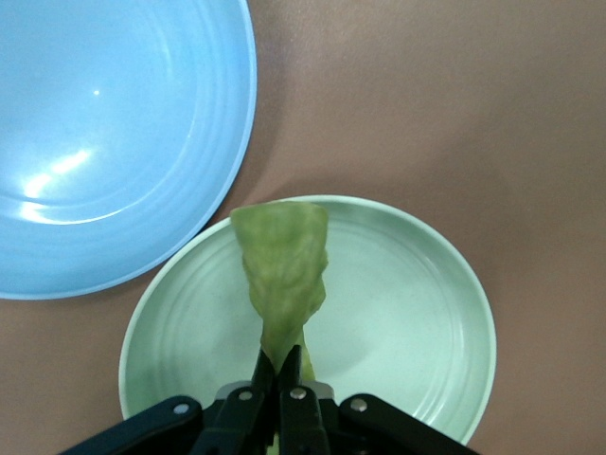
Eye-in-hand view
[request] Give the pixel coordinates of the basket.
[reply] This photo doesn't show any basket.
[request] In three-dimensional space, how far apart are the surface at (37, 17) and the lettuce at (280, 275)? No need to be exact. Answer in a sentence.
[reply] I'd say 0.16 m.
